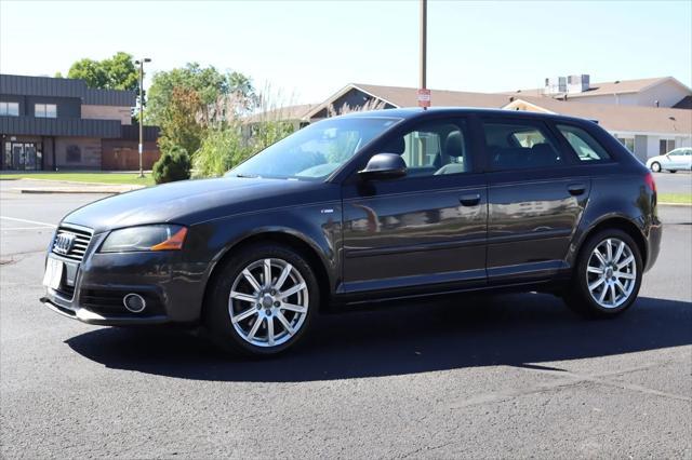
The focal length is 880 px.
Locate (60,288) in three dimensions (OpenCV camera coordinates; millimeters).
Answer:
(-1878, 387, 5750)

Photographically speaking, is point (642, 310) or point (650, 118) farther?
point (650, 118)

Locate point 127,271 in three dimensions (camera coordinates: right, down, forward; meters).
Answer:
(-1.34, 0.26, 5.37)

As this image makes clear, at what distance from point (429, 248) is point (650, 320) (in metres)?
2.30

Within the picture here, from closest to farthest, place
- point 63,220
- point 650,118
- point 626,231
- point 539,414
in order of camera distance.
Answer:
1. point 539,414
2. point 63,220
3. point 626,231
4. point 650,118

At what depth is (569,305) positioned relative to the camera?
7.27 metres

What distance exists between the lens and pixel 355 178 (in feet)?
19.8

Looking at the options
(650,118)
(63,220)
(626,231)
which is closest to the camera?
(63,220)

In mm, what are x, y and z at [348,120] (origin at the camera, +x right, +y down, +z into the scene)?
(21, -864, 6895)

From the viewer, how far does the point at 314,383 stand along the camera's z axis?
5.19 m

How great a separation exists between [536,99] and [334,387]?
66.2m

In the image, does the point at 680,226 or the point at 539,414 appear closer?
the point at 539,414

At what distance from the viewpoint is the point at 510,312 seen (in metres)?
7.57

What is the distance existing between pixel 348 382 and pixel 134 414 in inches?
51.4

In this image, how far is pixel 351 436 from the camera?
425cm

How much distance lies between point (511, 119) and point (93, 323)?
11.7 feet

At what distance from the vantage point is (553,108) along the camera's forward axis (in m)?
64.6

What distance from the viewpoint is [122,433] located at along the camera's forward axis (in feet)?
13.9

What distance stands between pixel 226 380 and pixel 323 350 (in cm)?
99

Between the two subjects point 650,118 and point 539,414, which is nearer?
point 539,414

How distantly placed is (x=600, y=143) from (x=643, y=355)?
208cm

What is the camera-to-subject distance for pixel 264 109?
26281mm

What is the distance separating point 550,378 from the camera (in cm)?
539
